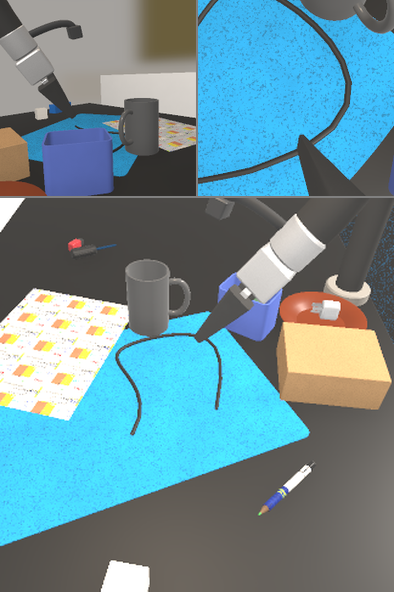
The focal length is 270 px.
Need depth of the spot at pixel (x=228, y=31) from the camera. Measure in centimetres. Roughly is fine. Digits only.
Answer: 24
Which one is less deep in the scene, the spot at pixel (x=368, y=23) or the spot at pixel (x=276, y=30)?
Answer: spot at pixel (x=368, y=23)
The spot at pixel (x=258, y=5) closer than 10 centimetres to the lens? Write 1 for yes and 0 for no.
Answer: 0
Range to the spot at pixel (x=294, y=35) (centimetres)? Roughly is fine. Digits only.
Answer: 24
